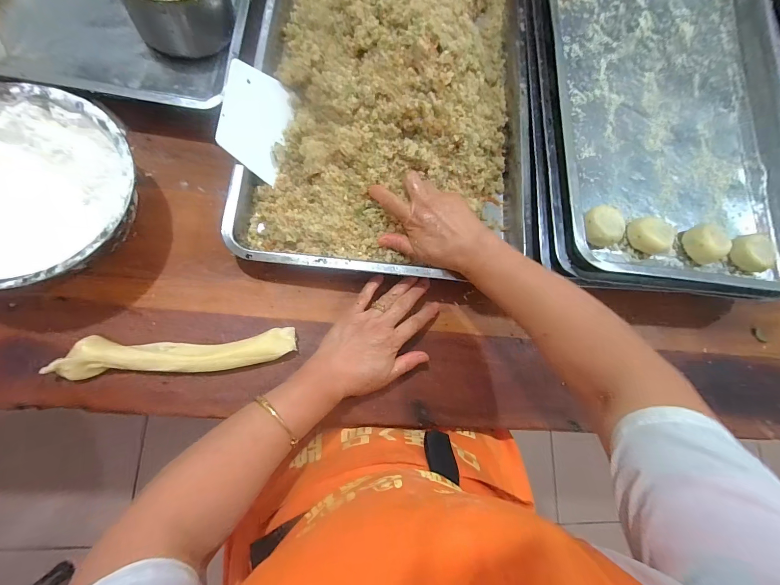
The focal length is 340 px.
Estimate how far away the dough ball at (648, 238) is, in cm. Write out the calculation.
Endpoints: (625, 235), (675, 235)
True span ≈ 6.7 cm
Span in pixels = 675 - 625 = 50 px
Depth = focal length × true span / span in pixels = 340 × 6.7 / 50 = 45.6 cm
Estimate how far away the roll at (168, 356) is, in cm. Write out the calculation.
Endpoints: (45, 366), (295, 350)
True span ≈ 29.2 cm
Span in pixels = √((295 - 45)² + (366 - 350)²) = 251 px
Depth = focal length × true span / span in pixels = 340 × 29.2 / 251 = 39.6 cm
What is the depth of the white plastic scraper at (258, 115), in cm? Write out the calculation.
Endpoints: (234, 59), (272, 185)
True span ≈ 17.2 cm
Span in pixels = √((272 - 234)² + (185 - 59)²) = 132 px
Depth = focal length × true span / span in pixels = 340 × 17.2 / 132 = 44.3 cm
